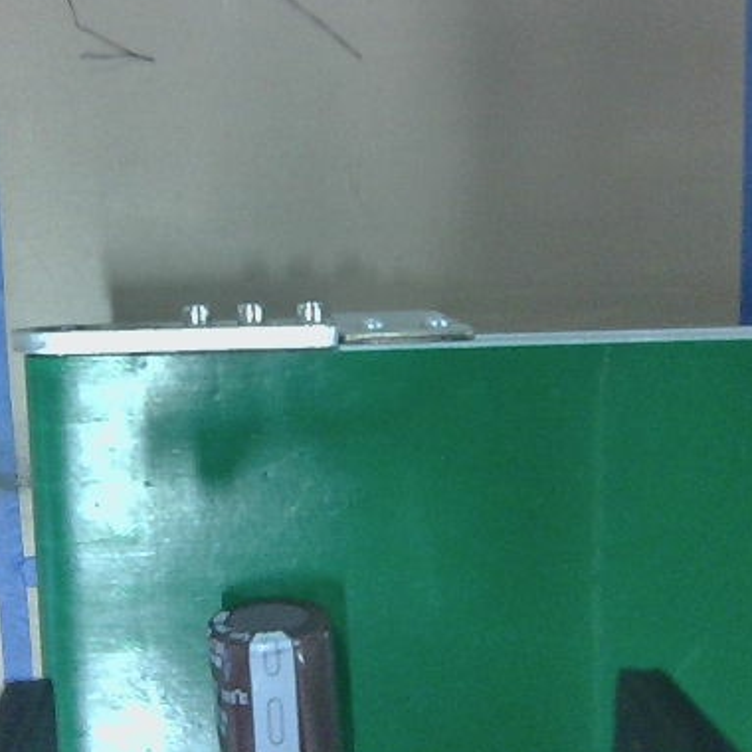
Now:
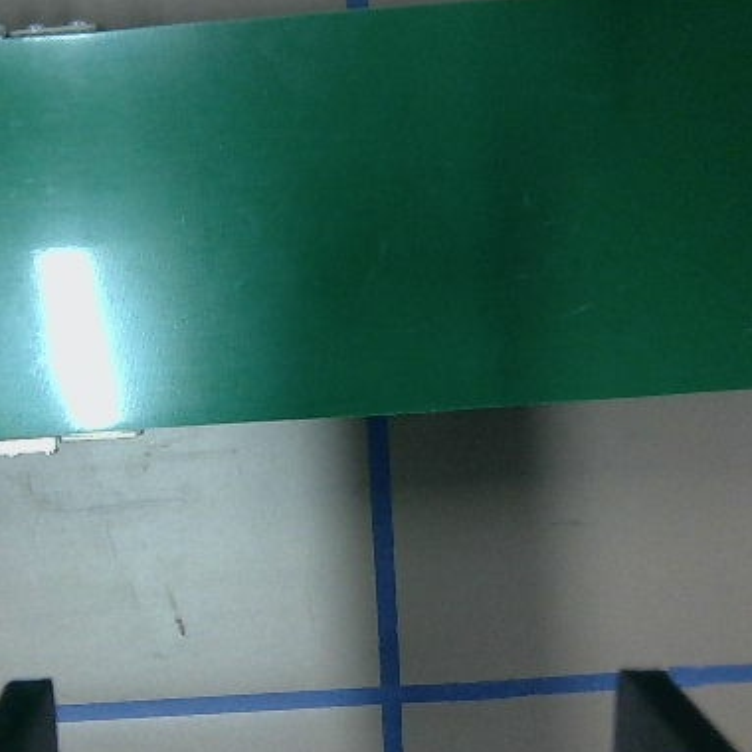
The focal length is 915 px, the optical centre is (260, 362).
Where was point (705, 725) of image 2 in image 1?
on the gripper
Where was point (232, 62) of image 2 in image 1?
[670, 393]
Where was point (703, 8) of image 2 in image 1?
out of view
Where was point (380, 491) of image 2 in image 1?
out of view
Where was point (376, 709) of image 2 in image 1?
out of view
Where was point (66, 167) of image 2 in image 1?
[406, 527]
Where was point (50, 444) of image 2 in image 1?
out of view
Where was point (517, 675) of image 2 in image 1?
out of view
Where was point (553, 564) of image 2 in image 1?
out of view
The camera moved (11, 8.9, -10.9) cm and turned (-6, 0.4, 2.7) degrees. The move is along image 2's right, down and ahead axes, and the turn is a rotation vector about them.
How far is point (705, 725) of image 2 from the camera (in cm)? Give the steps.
Same point in image 1: it moves with the camera, so can't triangulate
Estimated depth ≈ 12.5 cm
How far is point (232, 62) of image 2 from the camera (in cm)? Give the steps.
Same point in image 1: (670, 393)
Lens distortion: small
With the camera's turn undone = (670, 393) rotated by (6, -0.4, -2.7) degrees = (662, 278)
Parallax in x = 662 − 232 = 430 px
Pixels from centre = 662 − 260 = 402 px
Depth = (focal length × move right − pixels from centre × move ahead) / parallax = (915 × 11 − 402 × (-10.9)) / 430 = (10065 − (-4381.8)) / 430 = 14446.8 / 430 = 33.6 cm
